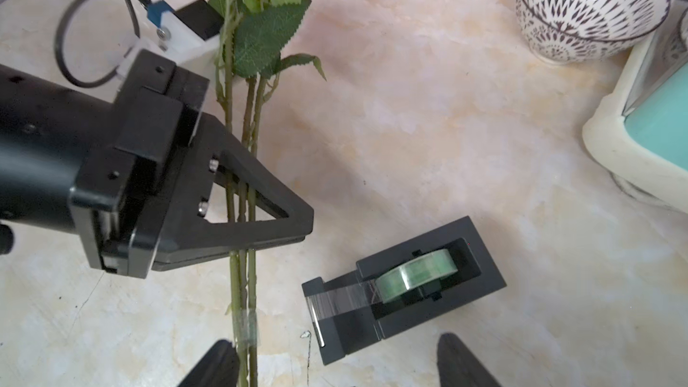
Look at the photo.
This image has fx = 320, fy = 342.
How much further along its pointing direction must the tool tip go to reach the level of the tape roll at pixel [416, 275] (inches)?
about 2.9 inches
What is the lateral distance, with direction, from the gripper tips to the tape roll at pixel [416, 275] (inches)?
1.7 inches to the right
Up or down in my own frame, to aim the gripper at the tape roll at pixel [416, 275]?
down
